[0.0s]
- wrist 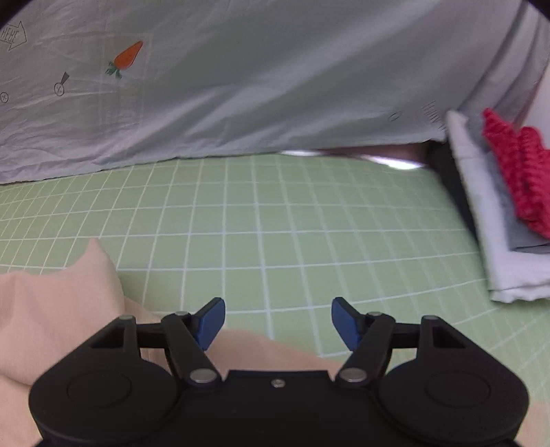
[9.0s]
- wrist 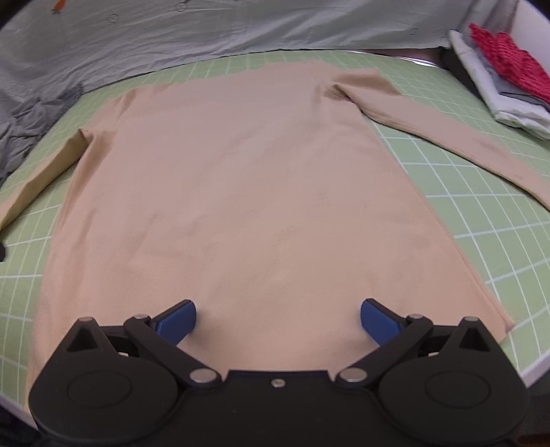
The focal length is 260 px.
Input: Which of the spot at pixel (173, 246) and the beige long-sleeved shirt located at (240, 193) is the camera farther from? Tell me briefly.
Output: Farther: the beige long-sleeved shirt located at (240, 193)
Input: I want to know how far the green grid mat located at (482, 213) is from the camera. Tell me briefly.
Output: 0.199 meters, roughly.
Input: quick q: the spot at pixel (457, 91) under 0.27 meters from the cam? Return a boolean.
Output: False
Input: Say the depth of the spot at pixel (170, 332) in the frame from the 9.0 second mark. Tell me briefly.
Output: It's roughly 0.100 meters from the lens.
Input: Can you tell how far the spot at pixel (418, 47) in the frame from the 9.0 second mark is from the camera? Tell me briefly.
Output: Around 0.466 meters.
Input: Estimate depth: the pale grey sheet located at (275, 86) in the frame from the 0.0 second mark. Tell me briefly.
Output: Around 0.324 meters.
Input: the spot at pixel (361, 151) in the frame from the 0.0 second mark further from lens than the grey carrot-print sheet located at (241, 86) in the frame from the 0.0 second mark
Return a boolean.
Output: True
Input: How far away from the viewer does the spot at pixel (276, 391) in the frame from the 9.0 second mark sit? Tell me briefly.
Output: Its depth is about 0.050 meters.
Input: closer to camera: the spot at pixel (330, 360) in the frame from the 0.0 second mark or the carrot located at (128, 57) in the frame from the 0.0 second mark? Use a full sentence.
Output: It's the spot at pixel (330, 360) in the frame from the 0.0 second mark.
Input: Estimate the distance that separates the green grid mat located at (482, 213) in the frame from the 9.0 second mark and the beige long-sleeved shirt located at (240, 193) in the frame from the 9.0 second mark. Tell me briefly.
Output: Roughly 0.235 meters.
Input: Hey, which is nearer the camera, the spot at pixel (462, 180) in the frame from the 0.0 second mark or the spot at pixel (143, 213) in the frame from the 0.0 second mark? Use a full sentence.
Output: Pretty sure it's the spot at pixel (143, 213) in the frame from the 0.0 second mark.
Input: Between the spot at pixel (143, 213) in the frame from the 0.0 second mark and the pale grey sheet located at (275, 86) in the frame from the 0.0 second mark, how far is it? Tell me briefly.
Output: Around 0.251 meters, point to point.
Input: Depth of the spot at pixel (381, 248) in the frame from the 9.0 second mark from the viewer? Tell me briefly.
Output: It's 0.174 meters away.
